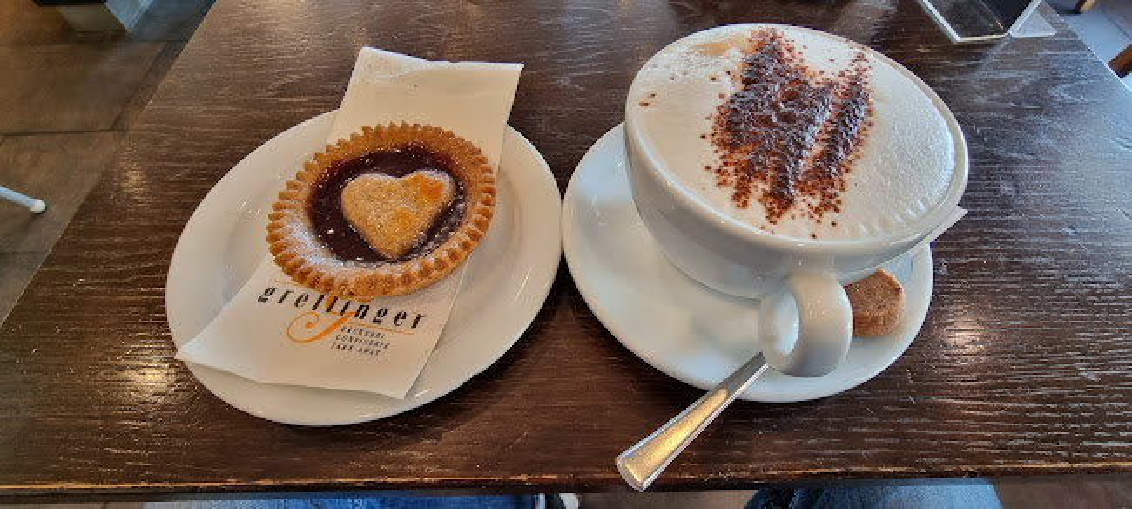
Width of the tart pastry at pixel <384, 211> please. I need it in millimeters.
77 mm
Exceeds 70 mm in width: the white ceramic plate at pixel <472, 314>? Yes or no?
yes
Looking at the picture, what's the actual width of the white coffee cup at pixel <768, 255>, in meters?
0.109 m
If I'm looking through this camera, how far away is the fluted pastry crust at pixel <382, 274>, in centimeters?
30.9 cm
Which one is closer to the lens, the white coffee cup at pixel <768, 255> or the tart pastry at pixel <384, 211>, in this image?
the white coffee cup
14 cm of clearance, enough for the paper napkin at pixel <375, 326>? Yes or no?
yes
